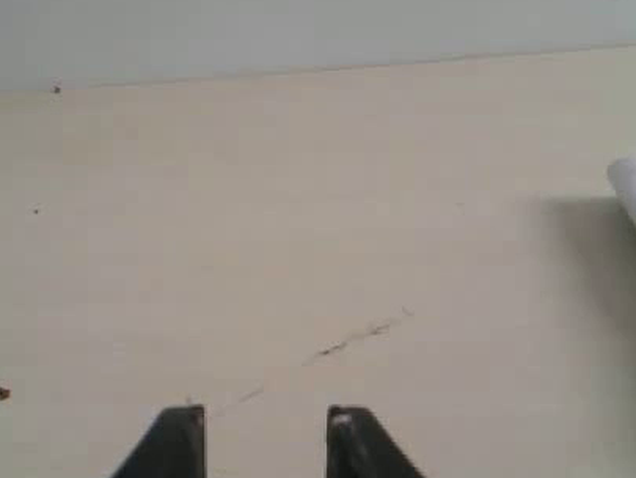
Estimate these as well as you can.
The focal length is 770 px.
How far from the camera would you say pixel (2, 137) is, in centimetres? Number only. 61.2
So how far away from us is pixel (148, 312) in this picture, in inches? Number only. 16.5
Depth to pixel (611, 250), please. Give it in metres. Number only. 0.436
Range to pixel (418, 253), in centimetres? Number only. 44.7
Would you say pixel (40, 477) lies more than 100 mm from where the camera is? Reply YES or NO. YES
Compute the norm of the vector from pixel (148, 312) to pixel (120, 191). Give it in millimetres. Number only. 141
